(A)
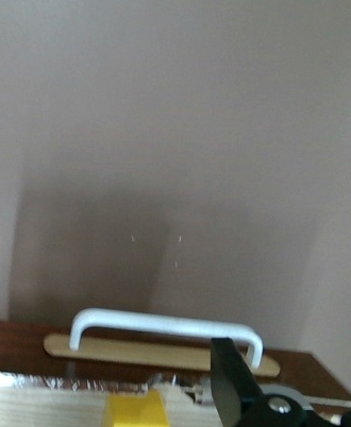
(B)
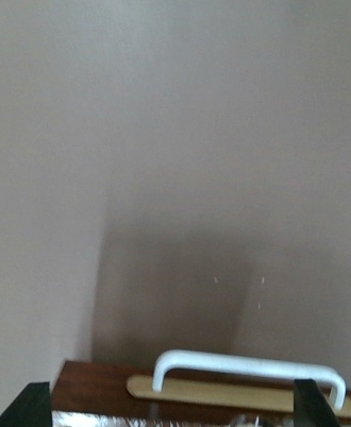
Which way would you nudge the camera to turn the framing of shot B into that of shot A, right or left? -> Right.
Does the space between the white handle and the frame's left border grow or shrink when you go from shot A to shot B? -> Grow.
